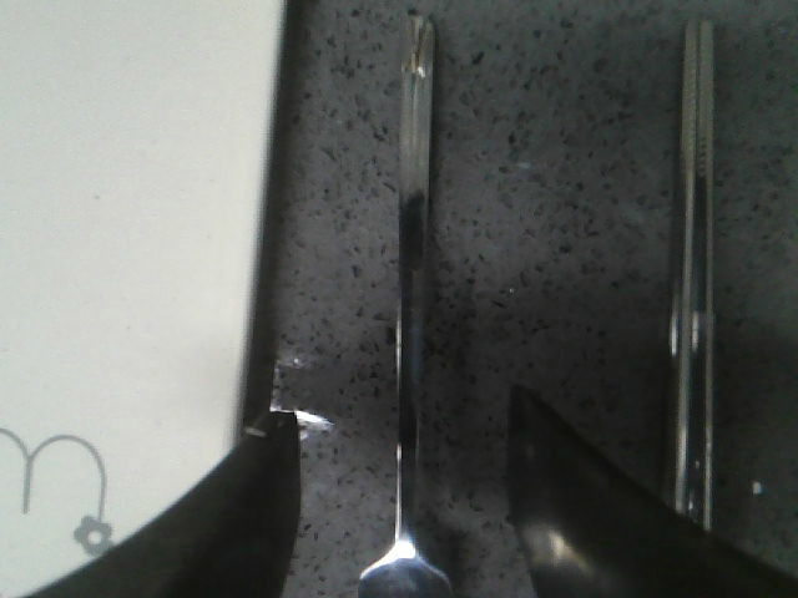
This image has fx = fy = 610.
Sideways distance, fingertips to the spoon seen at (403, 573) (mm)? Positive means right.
-1
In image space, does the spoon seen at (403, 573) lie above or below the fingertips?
below
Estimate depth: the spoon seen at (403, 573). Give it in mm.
169
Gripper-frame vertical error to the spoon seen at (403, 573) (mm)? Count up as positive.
-63
